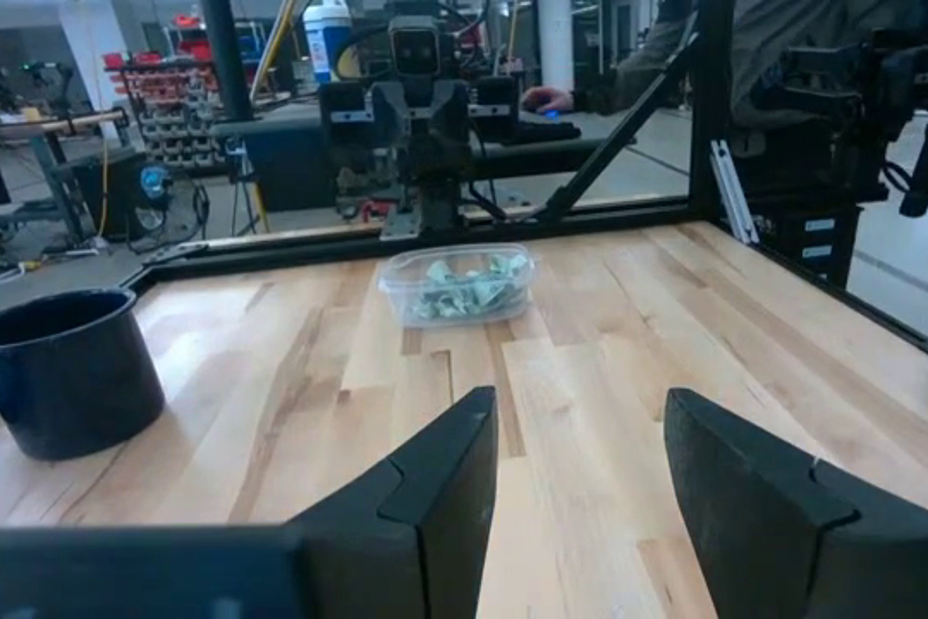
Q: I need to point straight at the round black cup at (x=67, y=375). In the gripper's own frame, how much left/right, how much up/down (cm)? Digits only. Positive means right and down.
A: (-31.7, 10.6)
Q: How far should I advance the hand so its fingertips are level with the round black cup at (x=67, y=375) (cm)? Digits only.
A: 22.9
